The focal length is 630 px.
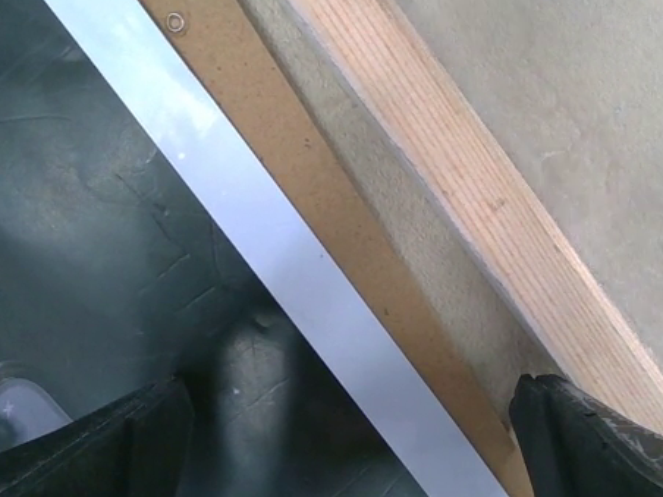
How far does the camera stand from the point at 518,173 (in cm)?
14.6

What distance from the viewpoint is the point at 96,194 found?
0.150 metres

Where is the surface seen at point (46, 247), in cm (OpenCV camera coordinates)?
(-6.5, 0.0, 15.2)

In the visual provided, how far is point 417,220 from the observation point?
0.488 feet

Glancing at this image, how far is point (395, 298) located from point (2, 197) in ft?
0.304

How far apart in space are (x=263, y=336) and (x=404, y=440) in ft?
0.140

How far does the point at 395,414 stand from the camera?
0.151 m

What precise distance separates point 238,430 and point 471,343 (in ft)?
0.199

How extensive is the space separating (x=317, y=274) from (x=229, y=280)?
2.1 centimetres

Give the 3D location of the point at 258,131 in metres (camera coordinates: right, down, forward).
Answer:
(-0.016, -0.026, 0.146)

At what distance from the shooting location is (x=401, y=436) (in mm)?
151

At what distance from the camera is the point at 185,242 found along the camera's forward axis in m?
0.150

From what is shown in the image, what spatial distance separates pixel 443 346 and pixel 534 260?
0.030 m

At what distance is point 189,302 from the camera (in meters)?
0.151

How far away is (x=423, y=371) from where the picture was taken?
0.150m

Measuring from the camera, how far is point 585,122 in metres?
0.145

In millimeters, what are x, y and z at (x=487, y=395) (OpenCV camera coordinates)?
(39, 36, 152)

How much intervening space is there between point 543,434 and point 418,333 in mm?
37
